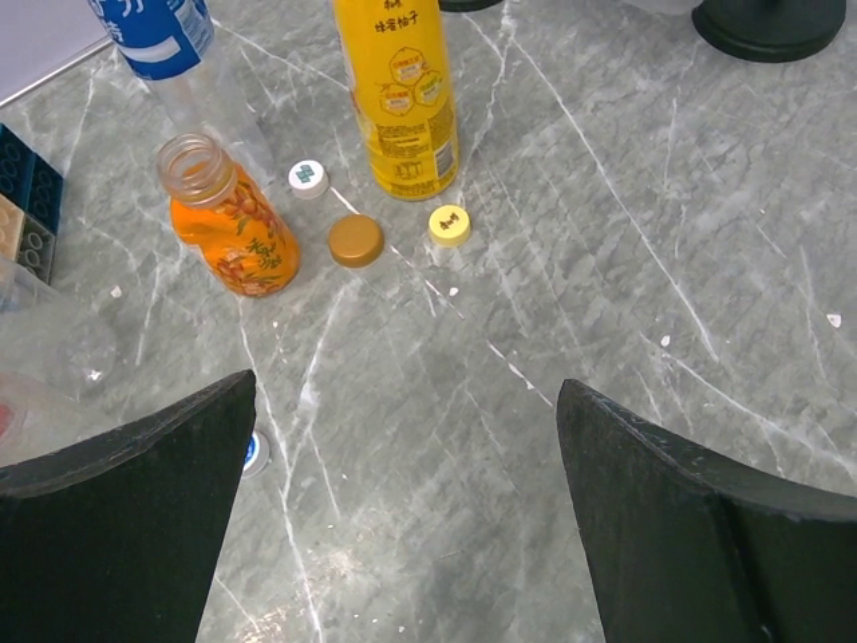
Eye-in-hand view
Can you estimate how wide the small round yellow screw cap at (447, 221) actually is? Reply in plain English.
The real width of the small round yellow screw cap at (447, 221) is roughly 1.2 inches.
For the yellow bottle at (394, 46) and the small round yellow screw cap at (447, 221), which is farther from the camera? Reply in plain English.
In terms of distance to the camera, between the yellow bottle at (394, 46) and the small round yellow screw cap at (447, 221) the larger belongs to the small round yellow screw cap.
